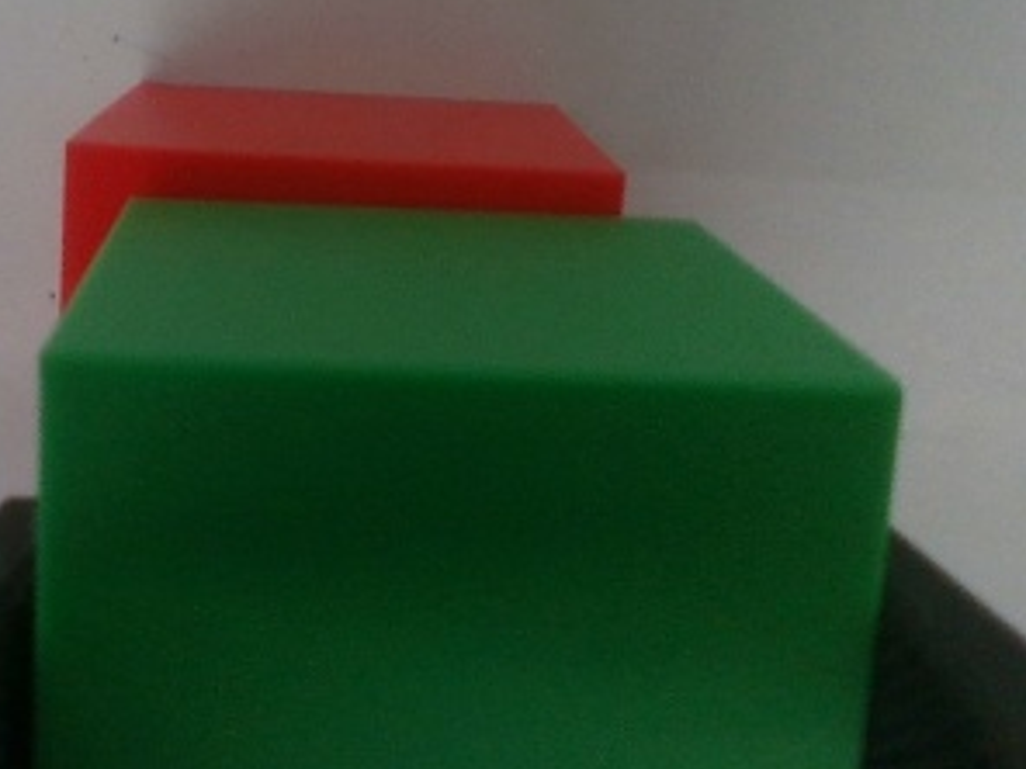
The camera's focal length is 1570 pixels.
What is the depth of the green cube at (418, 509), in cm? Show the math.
Physical size: about 5.5 cm
Endpoints: (39, 509), (889, 509)
Size in pixels = 889 - 39 = 850 px
Depth = focal length * physical size / size in pixels = 1570 * 5.5 / 850 = 10.2 cm
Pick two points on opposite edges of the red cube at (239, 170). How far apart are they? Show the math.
Physical size: about 5.8 cm
Endpoints: (62, 199), (565, 117)
Size in pixels = sqrt((565 - 62)^2 + (199 - 117)^2) = 510 px
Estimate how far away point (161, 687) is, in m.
0.100
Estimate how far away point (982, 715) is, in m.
0.086
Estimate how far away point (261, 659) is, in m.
0.101
